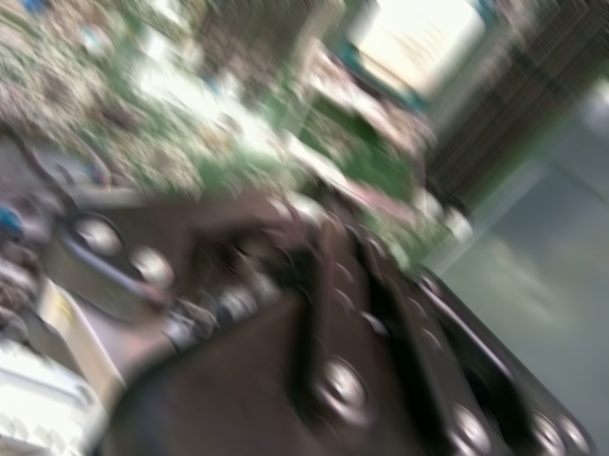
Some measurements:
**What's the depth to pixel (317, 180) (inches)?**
6.6 inches.

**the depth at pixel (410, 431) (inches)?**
2.8 inches.

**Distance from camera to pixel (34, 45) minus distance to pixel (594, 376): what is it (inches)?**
1.9 inches.

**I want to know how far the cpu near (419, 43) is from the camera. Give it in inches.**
6.5 inches.

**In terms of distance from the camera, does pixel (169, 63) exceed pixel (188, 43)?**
Yep.

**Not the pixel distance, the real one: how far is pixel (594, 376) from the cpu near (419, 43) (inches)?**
5.7 inches.

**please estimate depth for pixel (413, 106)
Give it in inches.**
7.1 inches.

